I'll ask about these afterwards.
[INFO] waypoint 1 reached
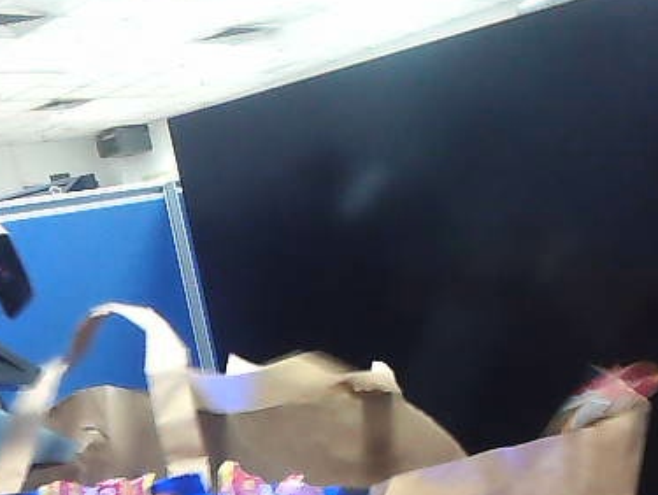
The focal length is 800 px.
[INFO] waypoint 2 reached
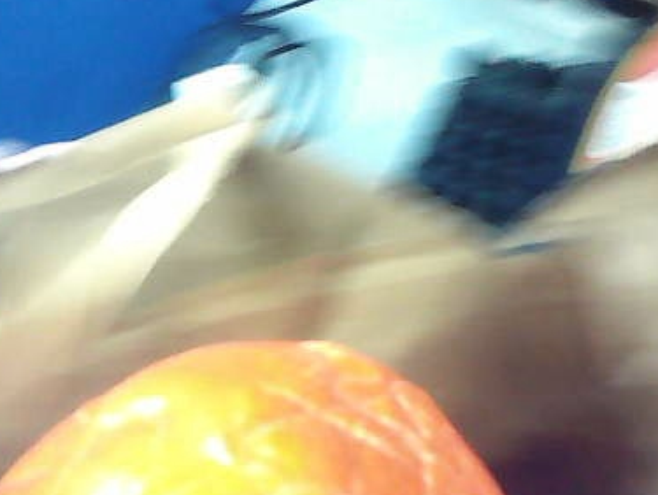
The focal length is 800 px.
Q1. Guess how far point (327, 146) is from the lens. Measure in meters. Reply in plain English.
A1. Approximately 0.587 meters.

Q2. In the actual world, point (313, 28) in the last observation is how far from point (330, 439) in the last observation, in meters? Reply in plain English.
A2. That's roughly 0.602 meters.

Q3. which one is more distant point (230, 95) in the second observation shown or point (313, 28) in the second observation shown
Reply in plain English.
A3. It's point (313, 28) in the second observation shown.

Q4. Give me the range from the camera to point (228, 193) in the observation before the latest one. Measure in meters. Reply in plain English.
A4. Approximately 0.678 meters.

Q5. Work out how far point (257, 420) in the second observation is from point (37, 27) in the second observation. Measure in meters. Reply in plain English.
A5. Close to 0.563 meters.

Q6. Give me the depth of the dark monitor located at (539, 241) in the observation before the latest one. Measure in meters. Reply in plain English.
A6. Its depth is about 0.562 meters.

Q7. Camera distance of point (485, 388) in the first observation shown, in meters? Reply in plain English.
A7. That's 0.600 meters.

